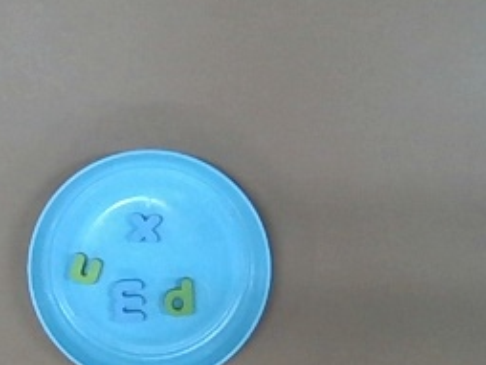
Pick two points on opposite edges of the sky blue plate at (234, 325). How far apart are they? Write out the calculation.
Actual span ≈ 20.2 cm
Opposite edges: (27, 268), (272, 268)
Span in pixels = 272 - 27 = 245 px
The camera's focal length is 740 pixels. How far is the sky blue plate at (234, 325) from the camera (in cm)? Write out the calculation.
Depth = focal length * actual span / span in pixels = 740 * 20.2 / 245 = 61.0 cm
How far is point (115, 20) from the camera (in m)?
0.609
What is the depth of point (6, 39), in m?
0.609
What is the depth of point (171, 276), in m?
0.631
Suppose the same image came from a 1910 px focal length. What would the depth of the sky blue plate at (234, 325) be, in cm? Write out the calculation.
Depth = focal length * actual span / span in pixels = 1910 * 20.2 / 245 = 157.5 cm
